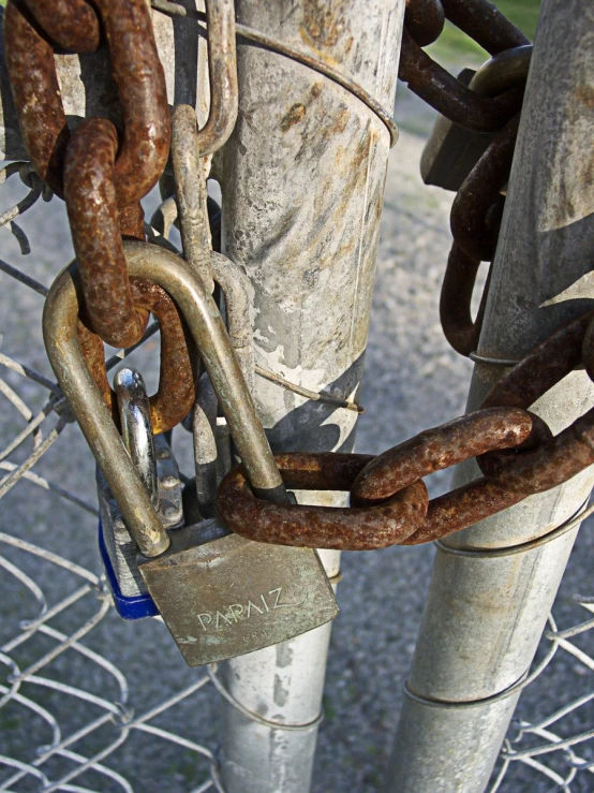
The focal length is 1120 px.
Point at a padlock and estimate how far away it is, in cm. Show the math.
Pixel: (197, 557)
Endpoints: (127, 241), (262, 647)
Apparent span = √((262 − 127)² + (647 − 241)²) = 428 px
Real span ≈ 11.0 cm
Distance = focal length × real span ÷ apparent span = 1120 × 11.0 ÷ 428 = 28.8 cm
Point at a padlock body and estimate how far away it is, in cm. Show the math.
Pixel: (235, 591)
Endpoints: (147, 585), (333, 600)
Apparent span = √((333 − 147)² + (600 − 585)²) = 187 px
Real span ≈ 4.9 cm
Distance = focal length × real span ÷ apparent span = 1120 × 4.9 ÷ 187 = 29.3 cm
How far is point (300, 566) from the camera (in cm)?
29.3
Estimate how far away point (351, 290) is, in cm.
28.2
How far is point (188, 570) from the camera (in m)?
0.288
